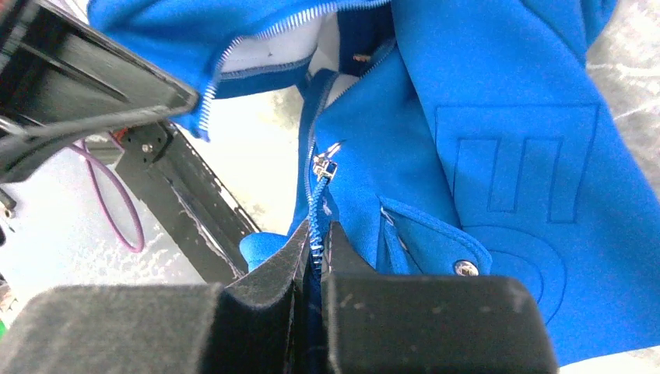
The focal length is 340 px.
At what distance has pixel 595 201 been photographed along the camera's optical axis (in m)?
0.25

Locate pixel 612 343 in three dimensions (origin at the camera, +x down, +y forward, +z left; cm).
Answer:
(13.2, 28.0, -23.1)

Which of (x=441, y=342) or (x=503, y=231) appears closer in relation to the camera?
(x=441, y=342)

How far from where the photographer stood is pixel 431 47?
0.835 ft

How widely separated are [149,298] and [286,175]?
1.242 feet

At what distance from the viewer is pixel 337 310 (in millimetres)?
32

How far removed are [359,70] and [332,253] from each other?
0.28 metres

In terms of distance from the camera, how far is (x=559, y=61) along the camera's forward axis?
238 millimetres

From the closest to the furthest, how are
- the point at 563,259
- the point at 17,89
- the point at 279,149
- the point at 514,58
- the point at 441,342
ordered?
the point at 441,342
the point at 17,89
the point at 514,58
the point at 563,259
the point at 279,149

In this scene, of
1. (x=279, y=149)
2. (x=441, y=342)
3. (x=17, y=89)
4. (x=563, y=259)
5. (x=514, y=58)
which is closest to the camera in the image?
(x=441, y=342)

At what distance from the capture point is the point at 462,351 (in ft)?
0.10

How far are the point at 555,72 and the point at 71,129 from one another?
0.31 metres

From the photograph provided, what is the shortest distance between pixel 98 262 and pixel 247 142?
346 mm

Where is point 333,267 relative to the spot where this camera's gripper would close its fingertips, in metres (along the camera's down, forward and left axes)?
(0.003, -0.061, -0.005)

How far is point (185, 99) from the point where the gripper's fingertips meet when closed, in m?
0.11

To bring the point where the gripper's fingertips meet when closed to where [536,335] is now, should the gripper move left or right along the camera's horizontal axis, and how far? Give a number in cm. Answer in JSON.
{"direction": "right", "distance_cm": 2.4}

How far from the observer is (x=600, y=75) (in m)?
0.29

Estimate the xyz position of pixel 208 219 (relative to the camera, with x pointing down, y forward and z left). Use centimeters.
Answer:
(4.6, 45.3, 17.1)

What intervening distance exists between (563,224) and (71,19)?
1.106 feet

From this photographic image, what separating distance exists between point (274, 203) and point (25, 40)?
0.934ft

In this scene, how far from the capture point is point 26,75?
16.6 centimetres

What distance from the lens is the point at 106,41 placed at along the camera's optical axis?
16.8 centimetres

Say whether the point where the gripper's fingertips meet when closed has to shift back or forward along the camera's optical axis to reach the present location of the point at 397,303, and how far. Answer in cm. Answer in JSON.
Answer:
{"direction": "back", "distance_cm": 11.7}

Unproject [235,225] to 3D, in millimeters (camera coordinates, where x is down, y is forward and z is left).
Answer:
(52, 442, 132)

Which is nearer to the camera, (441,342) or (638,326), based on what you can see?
(441,342)

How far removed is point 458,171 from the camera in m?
0.27

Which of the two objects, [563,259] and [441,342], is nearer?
[441,342]
